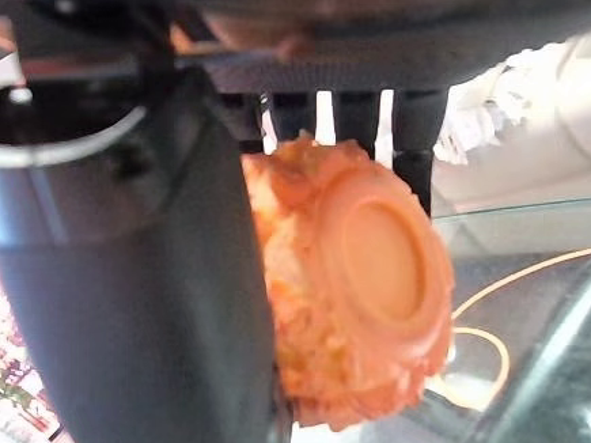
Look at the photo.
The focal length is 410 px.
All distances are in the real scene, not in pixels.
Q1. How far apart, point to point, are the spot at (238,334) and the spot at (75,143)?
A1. 3.5 centimeters

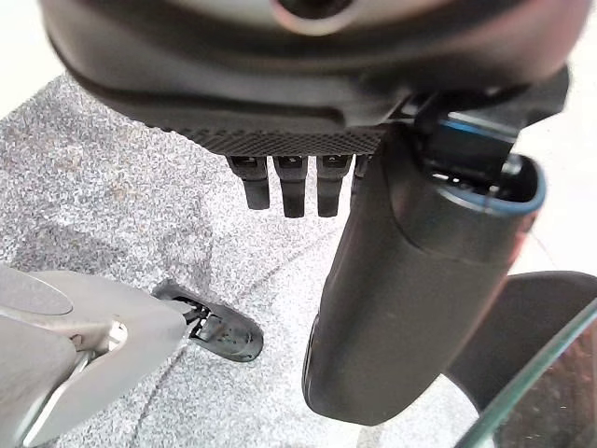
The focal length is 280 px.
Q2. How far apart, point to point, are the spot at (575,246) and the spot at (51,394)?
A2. 101.7 centimeters

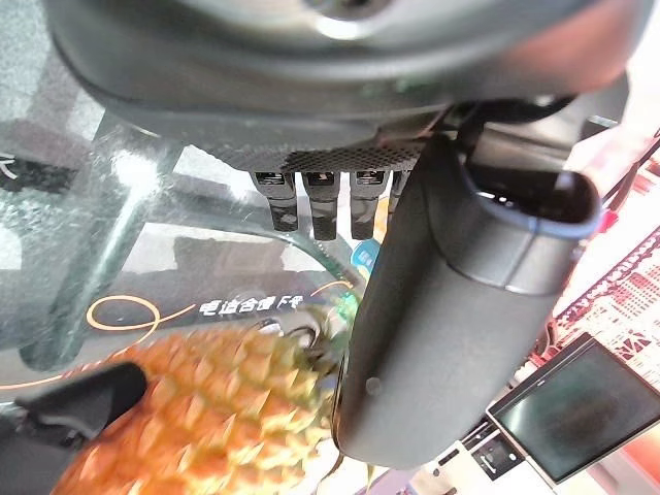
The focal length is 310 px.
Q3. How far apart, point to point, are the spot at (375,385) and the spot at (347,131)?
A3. 5.7 centimeters

